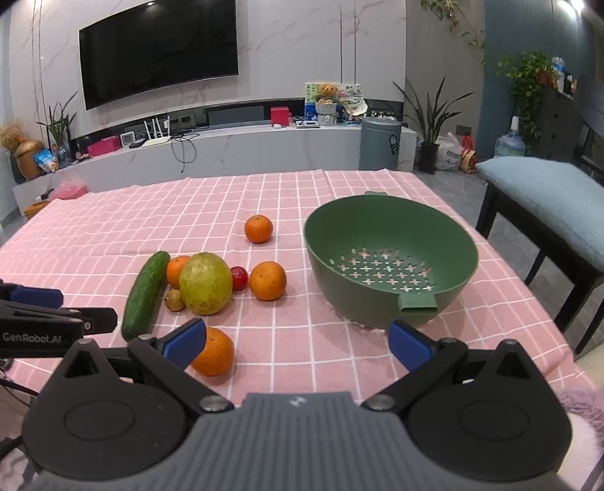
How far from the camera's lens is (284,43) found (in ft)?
5.023

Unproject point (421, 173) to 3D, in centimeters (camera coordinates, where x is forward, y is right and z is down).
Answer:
(191.4, 91.2, -60.1)

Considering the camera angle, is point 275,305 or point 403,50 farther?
point 403,50

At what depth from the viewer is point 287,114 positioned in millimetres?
1750

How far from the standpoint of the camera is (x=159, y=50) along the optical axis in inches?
54.08

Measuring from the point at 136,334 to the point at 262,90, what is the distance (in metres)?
1.916

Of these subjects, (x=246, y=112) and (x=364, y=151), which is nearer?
(x=364, y=151)

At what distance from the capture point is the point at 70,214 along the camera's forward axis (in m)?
0.581

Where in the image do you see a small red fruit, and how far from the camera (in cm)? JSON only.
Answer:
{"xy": [239, 278], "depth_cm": 33.9}

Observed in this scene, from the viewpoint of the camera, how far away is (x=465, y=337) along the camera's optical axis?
0.880 ft

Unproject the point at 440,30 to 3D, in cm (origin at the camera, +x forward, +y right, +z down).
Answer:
(145.4, 108.4, -171.2)

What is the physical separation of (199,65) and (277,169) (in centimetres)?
92.5

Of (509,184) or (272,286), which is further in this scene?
(509,184)

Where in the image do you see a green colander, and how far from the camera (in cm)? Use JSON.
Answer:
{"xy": [389, 264], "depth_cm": 38.0}

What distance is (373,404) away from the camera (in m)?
0.056

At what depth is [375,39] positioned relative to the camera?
60.43 inches

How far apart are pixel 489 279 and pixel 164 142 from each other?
192.7 cm

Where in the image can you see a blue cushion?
[547,196]

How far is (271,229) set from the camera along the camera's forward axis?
0.425m

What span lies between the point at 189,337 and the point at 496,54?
2.797 m
